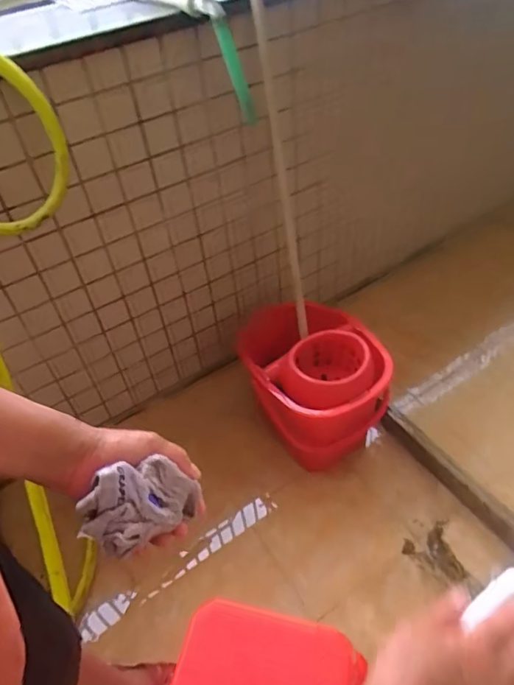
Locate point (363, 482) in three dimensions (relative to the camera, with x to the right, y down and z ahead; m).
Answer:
(0.276, 0.363, 1.304)

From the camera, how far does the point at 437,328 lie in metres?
1.655

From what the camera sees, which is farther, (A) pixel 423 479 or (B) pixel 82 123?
(A) pixel 423 479

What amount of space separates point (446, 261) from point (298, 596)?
1.212 metres

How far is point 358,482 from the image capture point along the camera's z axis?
1309mm

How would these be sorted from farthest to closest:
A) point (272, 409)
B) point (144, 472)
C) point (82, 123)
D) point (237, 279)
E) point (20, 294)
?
point (237, 279) > point (272, 409) > point (20, 294) > point (82, 123) > point (144, 472)

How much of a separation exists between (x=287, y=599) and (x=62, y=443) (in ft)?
2.993

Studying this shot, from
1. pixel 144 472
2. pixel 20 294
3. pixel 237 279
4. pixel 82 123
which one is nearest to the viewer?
pixel 144 472

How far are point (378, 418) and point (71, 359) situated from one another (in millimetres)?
807

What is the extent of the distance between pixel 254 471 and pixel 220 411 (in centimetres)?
20.9

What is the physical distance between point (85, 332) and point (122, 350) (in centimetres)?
13.5

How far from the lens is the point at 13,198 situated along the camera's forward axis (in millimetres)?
966

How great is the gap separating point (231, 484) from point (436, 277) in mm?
990

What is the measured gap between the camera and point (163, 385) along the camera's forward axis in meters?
1.480

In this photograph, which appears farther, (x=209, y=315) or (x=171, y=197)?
(x=209, y=315)

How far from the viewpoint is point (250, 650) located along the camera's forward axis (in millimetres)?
789

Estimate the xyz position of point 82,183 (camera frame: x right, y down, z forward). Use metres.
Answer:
(-0.359, -0.329, 1.035)

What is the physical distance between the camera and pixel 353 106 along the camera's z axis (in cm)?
129.2

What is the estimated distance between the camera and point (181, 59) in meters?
1.044

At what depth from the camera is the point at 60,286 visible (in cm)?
112.6

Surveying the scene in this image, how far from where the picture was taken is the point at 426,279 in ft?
5.648

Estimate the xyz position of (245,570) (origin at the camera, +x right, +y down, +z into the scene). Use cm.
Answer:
(-2.7, 54.0, 119.0)
